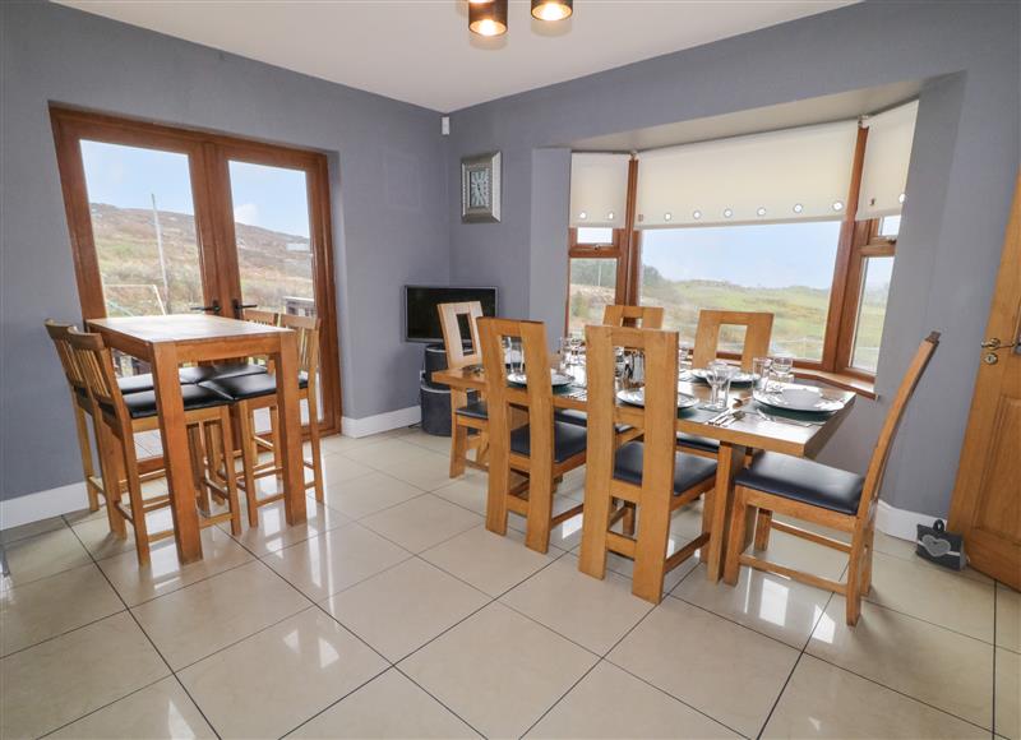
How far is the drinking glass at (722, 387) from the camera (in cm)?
210.4
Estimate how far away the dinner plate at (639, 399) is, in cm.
209.5
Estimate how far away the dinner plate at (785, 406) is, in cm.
202.7
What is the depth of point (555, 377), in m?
2.383
